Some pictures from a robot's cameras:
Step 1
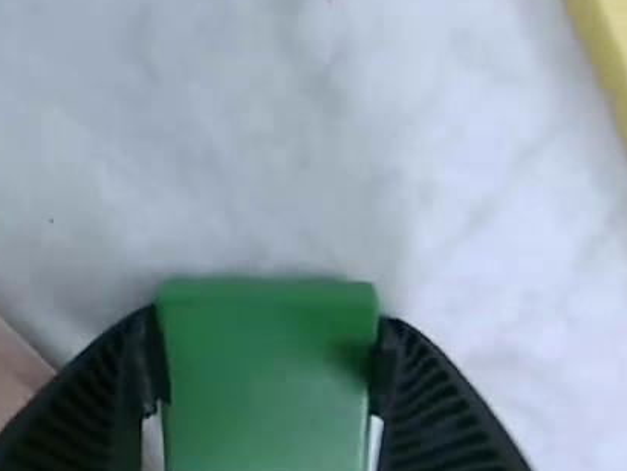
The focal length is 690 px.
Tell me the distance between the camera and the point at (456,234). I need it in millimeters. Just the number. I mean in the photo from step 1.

118

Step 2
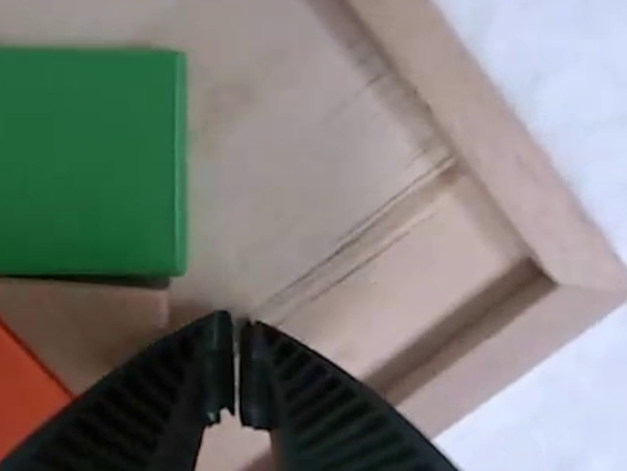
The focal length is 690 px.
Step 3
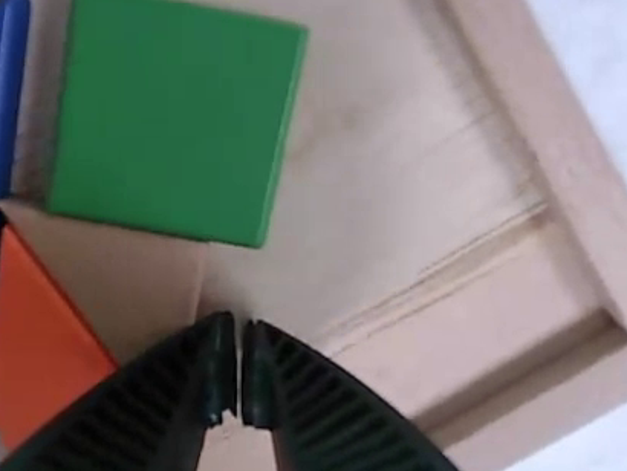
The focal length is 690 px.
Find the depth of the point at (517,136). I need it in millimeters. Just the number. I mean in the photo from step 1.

113

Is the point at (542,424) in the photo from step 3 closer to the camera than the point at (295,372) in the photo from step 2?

nope

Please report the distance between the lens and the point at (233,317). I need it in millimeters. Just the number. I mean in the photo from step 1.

118

